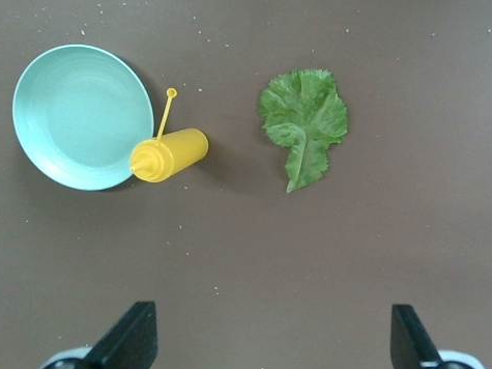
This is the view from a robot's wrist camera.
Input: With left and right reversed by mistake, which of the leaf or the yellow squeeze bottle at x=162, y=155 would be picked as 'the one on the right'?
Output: The yellow squeeze bottle
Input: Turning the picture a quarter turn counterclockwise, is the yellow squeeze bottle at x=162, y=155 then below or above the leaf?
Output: Below
